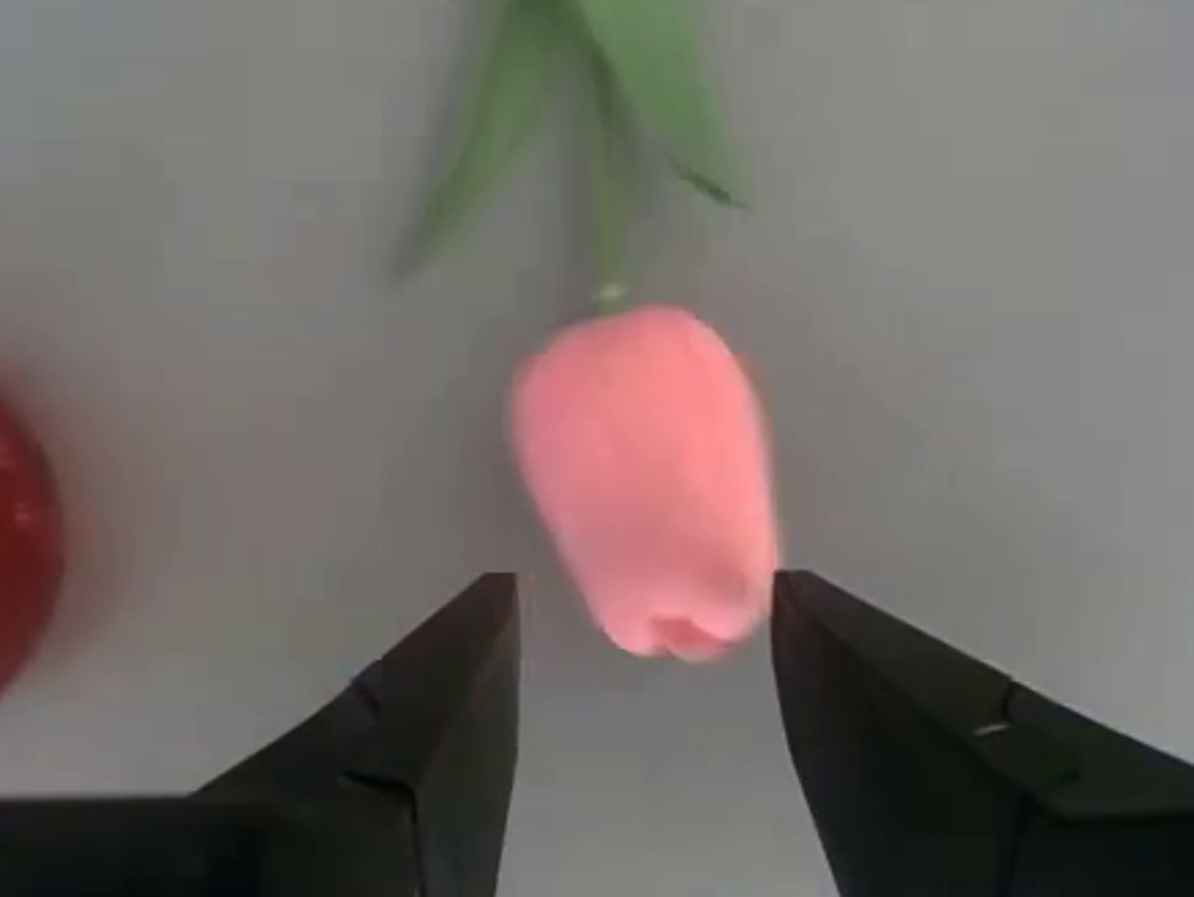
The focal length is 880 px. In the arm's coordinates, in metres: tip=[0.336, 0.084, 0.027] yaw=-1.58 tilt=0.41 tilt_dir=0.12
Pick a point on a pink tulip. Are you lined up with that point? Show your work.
Pink tulip: pixel (644, 481)
Where the gripper would land: (645, 602)
Error right in the picture: about 0.000 m
Error up in the picture: about 0.015 m
Picture right, in the arm's axes = (cos(yaw), sin(yaw)) = (cos(-1.58), sin(-1.58)) = (-0.009, -1.000)
Picture up, in the arm's axes = (-sin(yaw), cos(yaw)) = (1.000, -0.009)
Move = error right * picture right + error up * picture up = 0.000 * (-0.009, -1.000) + 0.015 * (1.000, -0.009) = (0.015, 0.000) m
New position = tip + move = (0.336, 0.084) + (0.015, 0.000) = (0.351, 0.084) m
Length of the move = sqrt(0.015^2 + 0.000^2) = 0.015 m
Lined up (within 0.02 m)? 0.015 < 0.02, so yes
